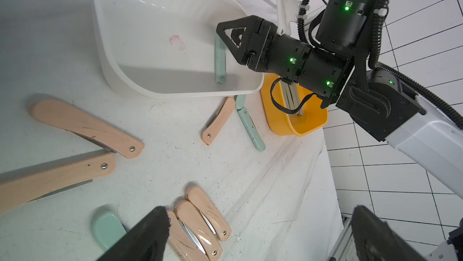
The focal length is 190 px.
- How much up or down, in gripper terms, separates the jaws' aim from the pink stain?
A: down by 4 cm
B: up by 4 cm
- B
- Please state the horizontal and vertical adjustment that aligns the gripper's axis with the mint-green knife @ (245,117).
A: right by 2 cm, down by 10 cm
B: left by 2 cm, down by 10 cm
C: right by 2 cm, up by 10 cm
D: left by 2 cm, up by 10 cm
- B
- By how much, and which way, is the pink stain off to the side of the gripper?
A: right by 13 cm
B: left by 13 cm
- B
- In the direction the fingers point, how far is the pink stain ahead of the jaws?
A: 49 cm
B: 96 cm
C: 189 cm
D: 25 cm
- D
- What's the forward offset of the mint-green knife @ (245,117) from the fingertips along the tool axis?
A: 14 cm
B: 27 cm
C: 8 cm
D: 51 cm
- B
